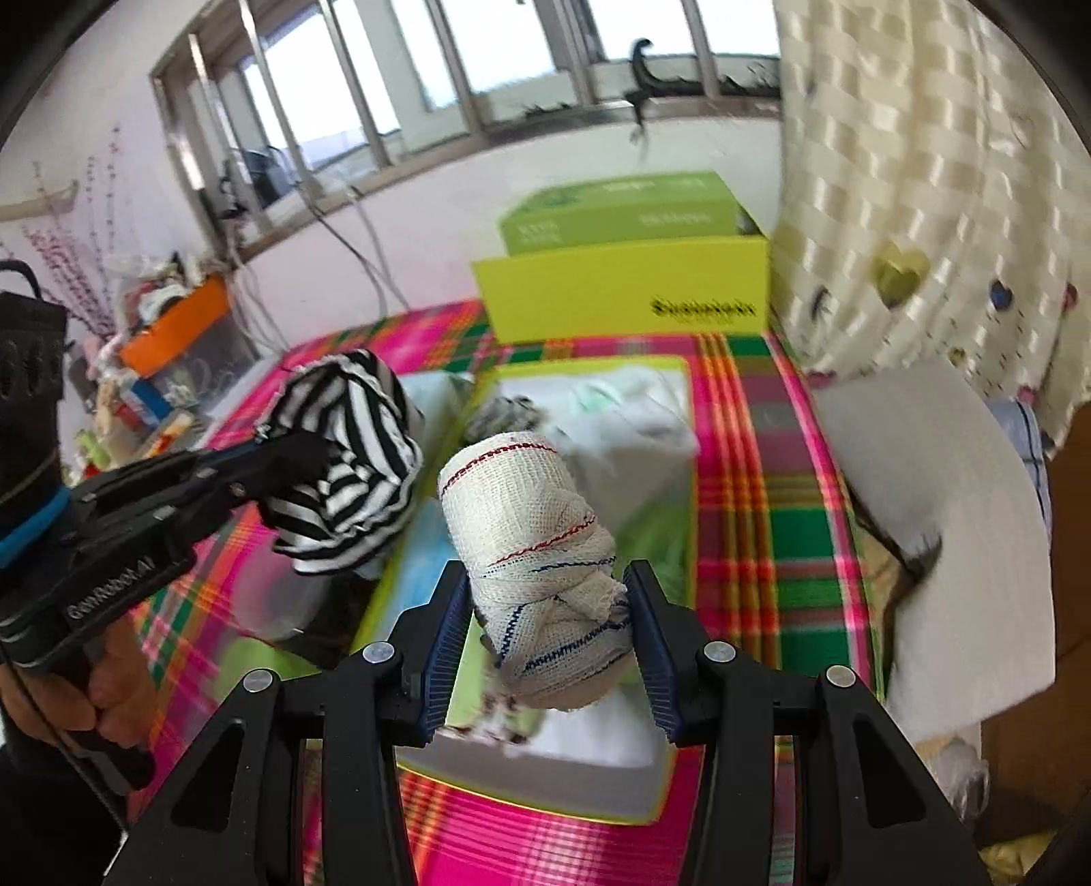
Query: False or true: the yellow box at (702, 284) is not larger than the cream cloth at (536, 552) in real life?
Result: false
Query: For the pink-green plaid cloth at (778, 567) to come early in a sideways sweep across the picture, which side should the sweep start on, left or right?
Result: right
